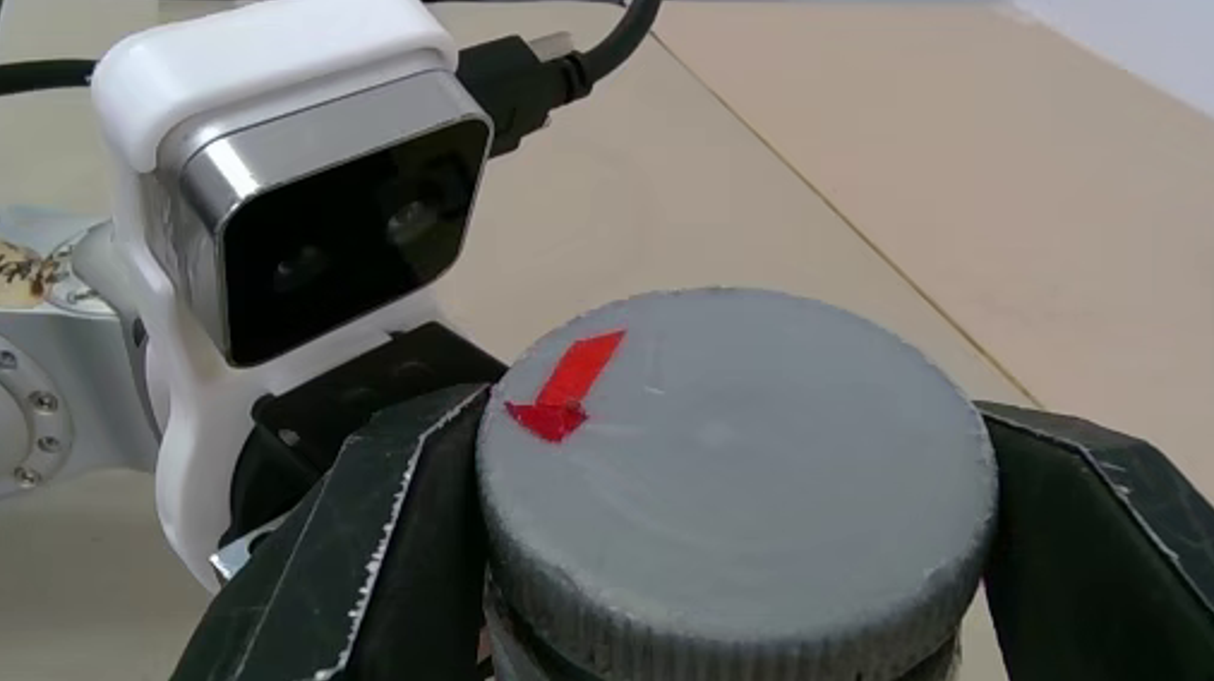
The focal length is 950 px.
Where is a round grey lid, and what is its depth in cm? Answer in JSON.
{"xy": [740, 492], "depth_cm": 8.1}
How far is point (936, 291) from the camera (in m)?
0.46
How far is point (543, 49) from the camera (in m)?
0.16
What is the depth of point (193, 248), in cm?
11.9
